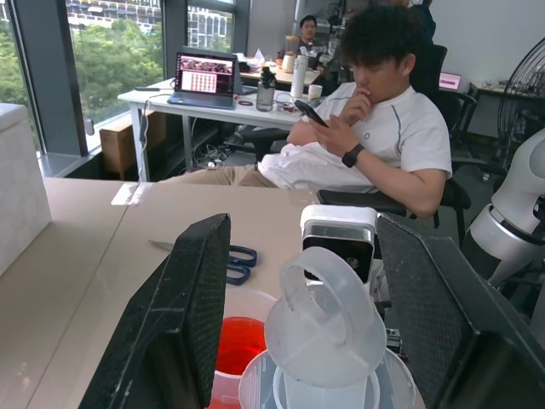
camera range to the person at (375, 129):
101 centimetres
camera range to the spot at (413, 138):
94 centimetres
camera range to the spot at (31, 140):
48 centimetres
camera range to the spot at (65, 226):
53 centimetres
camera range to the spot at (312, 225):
22 centimetres
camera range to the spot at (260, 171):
115 centimetres
